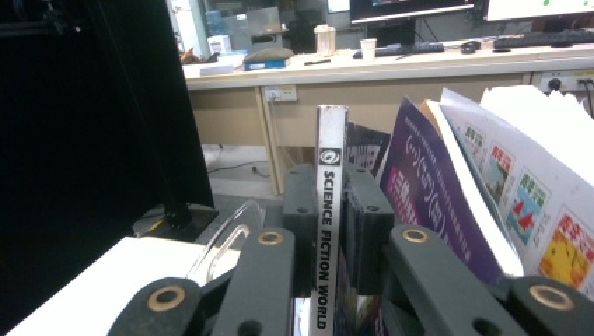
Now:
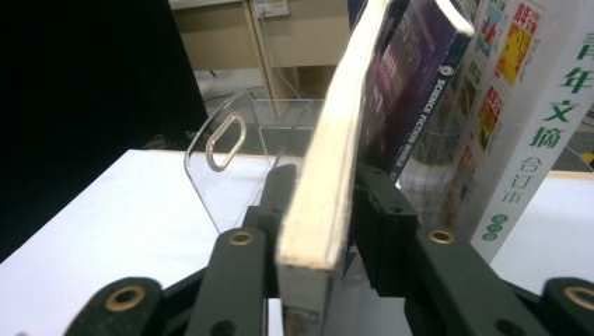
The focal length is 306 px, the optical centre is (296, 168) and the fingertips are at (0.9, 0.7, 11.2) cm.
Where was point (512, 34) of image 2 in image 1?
[557, 240]
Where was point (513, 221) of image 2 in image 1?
out of view
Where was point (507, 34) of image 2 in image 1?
[551, 236]
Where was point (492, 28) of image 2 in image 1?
[528, 216]
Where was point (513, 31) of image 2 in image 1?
[559, 238]
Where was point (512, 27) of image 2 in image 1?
[556, 232]
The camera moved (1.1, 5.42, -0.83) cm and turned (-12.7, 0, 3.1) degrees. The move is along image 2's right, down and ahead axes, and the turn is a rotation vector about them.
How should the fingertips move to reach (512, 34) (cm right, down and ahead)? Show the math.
Match in image 1: (557, 240)
Lens distortion: small
With the camera's turn undone = (557, 240) rotated by (12.7, 0, -3.1) degrees = (553, 157)
Parallax in y = 157 - 34 = 123 px
Pixels from centre = 157 - 168 = -11 px
Depth = (focal length * move down - pixels from centre * move ahead) / parallax = (306 * 5.42 - (-11) * (-0.83)) / 123 = (1658.52 - 9.13) / 123 = 1649.39 / 123 = 13.4 cm
Right of the camera = (x - centre x) * depth / focal length = (512 - 296) * 13.4 / 306 = 9.5 cm
Down from the camera = (y - centre y) * depth / focal length = (34 - 168) * 13.4 / 306 = -5.9 cm
Offset = (right, down, depth) - fingertips = (9.5, -5.9, 13.4) - (0.9, 0.7, 11.2) = (8.6, -6.6, 2.2) cm
Would closing now pinch that exact spot? no
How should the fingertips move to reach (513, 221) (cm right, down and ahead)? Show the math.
Match in image 1: out of view, so can't triangulate
Depth by eye: about 14.6 cm
Right of the camera: about 10.5 cm
Down from the camera: about 2.6 cm
Offset = (right, down, depth) - fingertips = (10.5, 2.6, 14.6) - (0.9, 0.7, 11.2) = (9.6, 1.9, 3.4) cm
Would closing now pinch that exact spot? no
